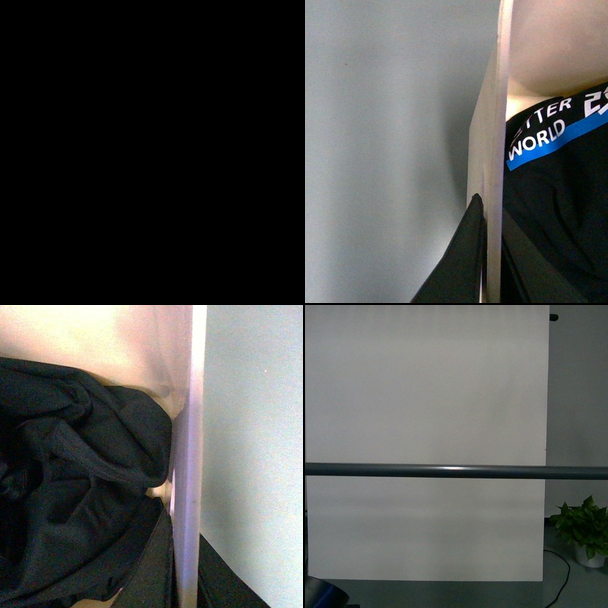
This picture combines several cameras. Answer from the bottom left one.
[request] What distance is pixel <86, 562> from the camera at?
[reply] 17.3 cm
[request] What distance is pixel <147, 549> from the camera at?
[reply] 7.6 cm
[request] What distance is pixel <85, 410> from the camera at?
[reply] 19.9 cm
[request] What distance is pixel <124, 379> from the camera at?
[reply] 20.2 cm
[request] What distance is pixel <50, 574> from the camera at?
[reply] 16.5 cm
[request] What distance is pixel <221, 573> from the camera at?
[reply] 6.8 cm
